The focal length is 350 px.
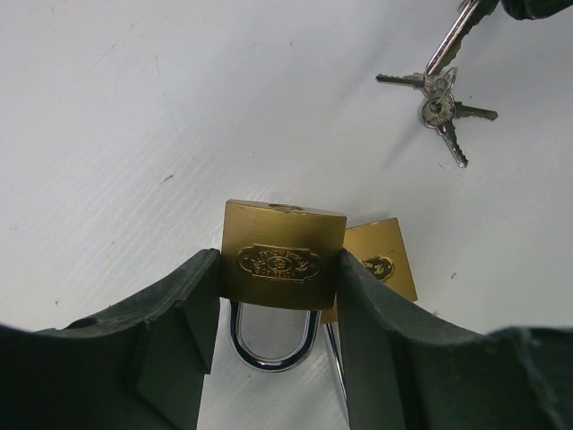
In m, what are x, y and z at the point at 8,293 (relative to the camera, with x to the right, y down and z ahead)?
(-0.156, 0.041, 0.192)

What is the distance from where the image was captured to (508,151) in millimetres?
203

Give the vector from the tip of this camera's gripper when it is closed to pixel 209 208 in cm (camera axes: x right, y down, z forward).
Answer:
(-4.1, -2.2, 4.8)

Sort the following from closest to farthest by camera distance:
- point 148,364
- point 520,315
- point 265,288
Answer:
point 148,364 < point 265,288 < point 520,315

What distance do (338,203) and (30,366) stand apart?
0.18 metres

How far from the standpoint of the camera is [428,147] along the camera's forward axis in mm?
203

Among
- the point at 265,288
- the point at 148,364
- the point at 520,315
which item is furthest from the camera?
the point at 520,315

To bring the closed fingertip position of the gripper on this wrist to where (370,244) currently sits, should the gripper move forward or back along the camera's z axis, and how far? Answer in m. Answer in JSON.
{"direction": "forward", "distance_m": 0.032}

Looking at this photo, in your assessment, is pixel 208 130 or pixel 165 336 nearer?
pixel 165 336

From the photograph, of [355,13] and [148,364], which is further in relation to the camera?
[355,13]

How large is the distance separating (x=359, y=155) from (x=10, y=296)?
0.21 metres

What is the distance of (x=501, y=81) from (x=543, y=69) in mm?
27

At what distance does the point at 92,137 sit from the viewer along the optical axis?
20.2cm

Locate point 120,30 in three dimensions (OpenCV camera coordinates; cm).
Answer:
(-10.3, -11.4, 20.9)

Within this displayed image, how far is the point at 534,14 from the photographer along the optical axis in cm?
10.1

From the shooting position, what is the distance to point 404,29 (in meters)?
0.21

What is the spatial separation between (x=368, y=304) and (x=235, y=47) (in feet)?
0.59

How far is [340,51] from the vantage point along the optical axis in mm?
209

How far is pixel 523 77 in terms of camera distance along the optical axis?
0.21m

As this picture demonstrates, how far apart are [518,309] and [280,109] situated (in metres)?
0.18

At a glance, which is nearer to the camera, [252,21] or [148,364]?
[148,364]

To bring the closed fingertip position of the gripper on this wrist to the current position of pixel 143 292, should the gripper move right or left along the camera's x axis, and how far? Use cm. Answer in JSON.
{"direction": "left", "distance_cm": 3.7}

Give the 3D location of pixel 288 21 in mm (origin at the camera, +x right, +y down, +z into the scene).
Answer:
(-1, -119, 211)

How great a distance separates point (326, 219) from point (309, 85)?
4.21 inches

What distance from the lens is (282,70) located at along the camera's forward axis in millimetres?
207

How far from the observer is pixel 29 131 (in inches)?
7.95

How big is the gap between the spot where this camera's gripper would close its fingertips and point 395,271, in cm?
6.8
